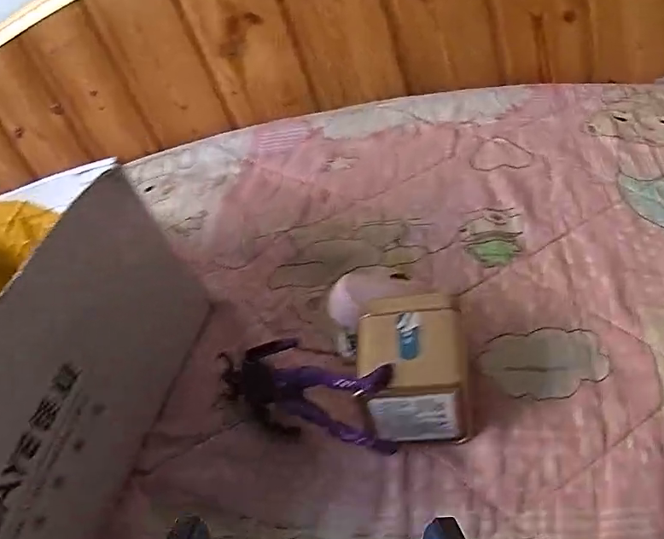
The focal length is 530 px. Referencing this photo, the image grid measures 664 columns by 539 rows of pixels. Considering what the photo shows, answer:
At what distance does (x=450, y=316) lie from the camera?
220mm

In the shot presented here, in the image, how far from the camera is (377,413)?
208 millimetres

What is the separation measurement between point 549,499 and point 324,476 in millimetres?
101

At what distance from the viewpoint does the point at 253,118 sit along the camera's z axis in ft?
1.744

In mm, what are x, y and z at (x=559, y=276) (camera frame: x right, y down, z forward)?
(127, -1, 277)

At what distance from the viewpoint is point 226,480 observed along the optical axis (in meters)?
0.236

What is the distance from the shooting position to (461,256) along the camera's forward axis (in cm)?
30.8

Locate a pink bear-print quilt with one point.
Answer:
(529, 344)

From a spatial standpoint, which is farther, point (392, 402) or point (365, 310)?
point (365, 310)

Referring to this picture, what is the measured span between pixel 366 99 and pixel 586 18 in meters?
0.232

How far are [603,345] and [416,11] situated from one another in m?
0.346

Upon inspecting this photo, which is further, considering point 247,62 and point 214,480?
point 247,62

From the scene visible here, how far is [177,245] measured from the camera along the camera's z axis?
1.326 feet

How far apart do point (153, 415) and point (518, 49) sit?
0.440 m

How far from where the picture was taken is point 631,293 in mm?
255

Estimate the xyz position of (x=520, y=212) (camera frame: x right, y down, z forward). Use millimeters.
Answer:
(120, -41, 323)

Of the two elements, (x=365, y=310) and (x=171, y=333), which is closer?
(x=365, y=310)

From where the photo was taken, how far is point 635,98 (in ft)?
1.338
